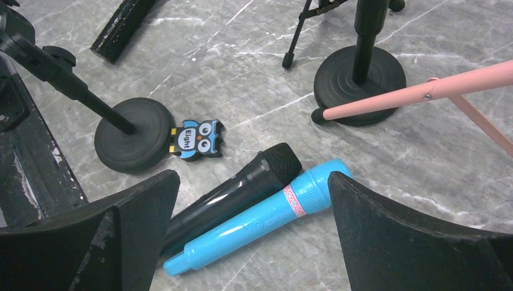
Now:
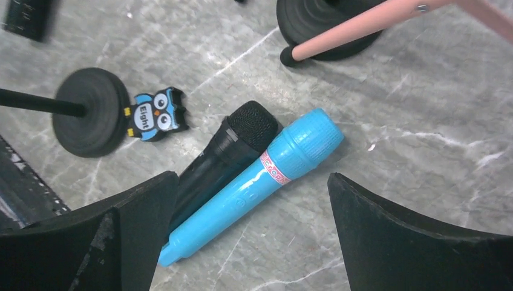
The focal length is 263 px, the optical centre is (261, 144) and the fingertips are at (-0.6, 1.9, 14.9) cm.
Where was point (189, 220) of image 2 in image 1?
[207, 234]
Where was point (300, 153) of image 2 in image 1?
[319, 190]
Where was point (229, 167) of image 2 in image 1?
[255, 193]
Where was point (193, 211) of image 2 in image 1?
[213, 226]
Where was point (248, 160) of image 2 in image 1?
[273, 190]
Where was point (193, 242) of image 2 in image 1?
[206, 255]
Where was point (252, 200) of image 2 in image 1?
[269, 225]
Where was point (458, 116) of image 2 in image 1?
[449, 189]
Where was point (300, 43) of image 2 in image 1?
[330, 107]
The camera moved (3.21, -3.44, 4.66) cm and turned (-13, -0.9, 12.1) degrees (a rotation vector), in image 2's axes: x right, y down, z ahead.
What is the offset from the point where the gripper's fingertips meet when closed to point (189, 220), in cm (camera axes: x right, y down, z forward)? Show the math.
Match in image 1: (207, 234)
Lens distortion: small
With the camera's turn undone = (207, 234) rotated by (13, 0.9, -12.1) degrees = (227, 180)
Shift in y = 180 - 220 = -40 px
Pixels from centre = 180 - 144 = 36 px
Depth = (focal length * move down - pixels from centre * move ahead) / shift = (263 * (-3.44) - 36 * 4.66) / (-40) = (-904.72 - 167.76) / (-40) = -1072.48 / (-40) = 26.8 cm
Right of the camera = (x - centre x) * depth / focal length = (189 - 261) * 26.8 / 263 = -7.3 cm
Down from the camera = (y - centre y) * depth / focal length = (220 - 144) * 26.8 / 263 = 7.7 cm
From the fingertips = (right, down, depth) - fingertips = (-7.3, 7.7, 26.8) - (-0.6, 1.9, 14.9) = (-6.7, 5.8, 11.9) cm
Between the fingers? no
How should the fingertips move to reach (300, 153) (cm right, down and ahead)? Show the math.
Match in image 1: (319, 190)
Lens distortion: small
With the camera's turn undone = (319, 190) rotated by (13, 0.9, -12.1) degrees = (325, 117)
Shift in y = 117 - 153 = -36 px
Pixels from centre = 117 - 144 = -27 px
Depth = (focal length * move down - pixels from centre * move ahead) / shift = (263 * (-3.44) - (-27) * 4.66) / (-36) = (-904.72 - (-125.82)) / (-36) = -778.9 / (-36) = 21.6 cm
Right of the camera = (x - centre x) * depth / focal length = (300 - 261) * 21.6 / 263 = 3.2 cm
Down from the camera = (y - centre y) * depth / focal length = (153 - 144) * 21.6 / 263 = 0.7 cm
From the fingertips = (right, down, depth) - fingertips = (3.2, 0.7, 21.6) - (-0.6, 1.9, 14.9) = (3.8, -1.2, 6.7) cm
Between the fingers? no
